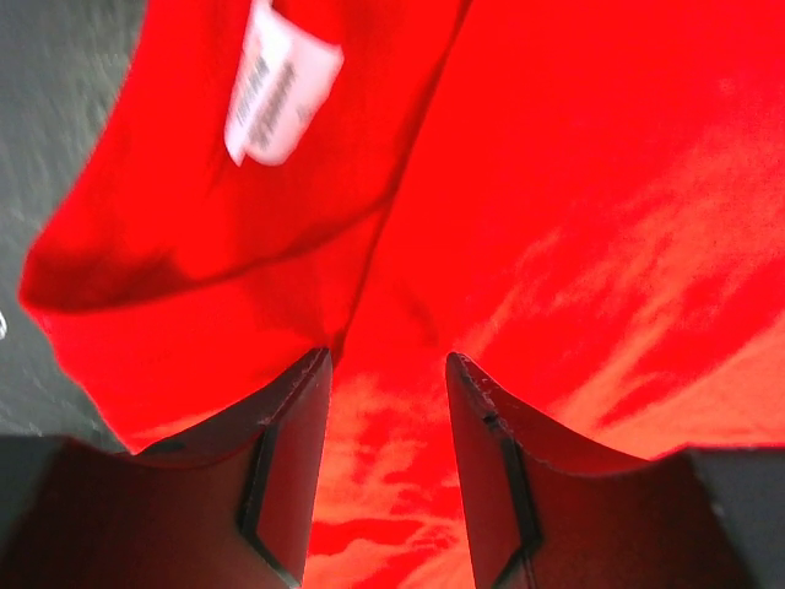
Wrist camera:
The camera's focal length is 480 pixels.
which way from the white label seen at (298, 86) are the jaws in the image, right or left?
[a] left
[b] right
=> b
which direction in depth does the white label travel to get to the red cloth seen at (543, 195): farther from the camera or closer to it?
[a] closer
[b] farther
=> b
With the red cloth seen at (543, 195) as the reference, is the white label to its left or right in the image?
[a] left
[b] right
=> a
